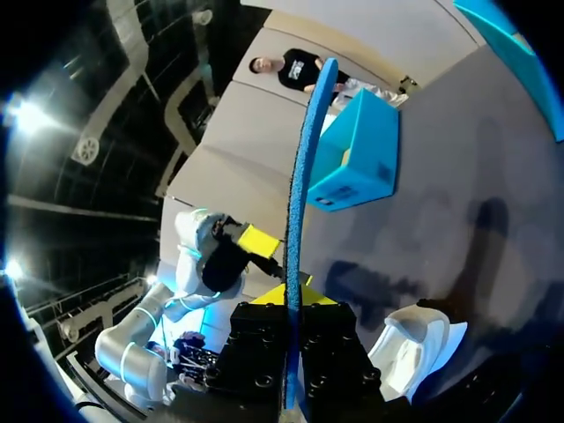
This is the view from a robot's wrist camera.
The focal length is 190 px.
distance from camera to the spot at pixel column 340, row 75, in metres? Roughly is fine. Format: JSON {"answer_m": 1.4}
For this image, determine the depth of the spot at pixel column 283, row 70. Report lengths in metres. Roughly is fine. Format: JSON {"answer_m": 1.5}
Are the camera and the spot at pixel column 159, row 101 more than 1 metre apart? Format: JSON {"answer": true}
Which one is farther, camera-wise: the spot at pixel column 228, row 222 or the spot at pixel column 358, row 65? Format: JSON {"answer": "spot at pixel column 358, row 65"}
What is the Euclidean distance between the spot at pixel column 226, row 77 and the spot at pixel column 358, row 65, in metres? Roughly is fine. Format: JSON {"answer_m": 4.3}
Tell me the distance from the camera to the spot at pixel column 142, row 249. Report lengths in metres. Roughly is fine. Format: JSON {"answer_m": 4.4}
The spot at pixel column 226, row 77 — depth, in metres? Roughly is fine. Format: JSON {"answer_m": 4.0}
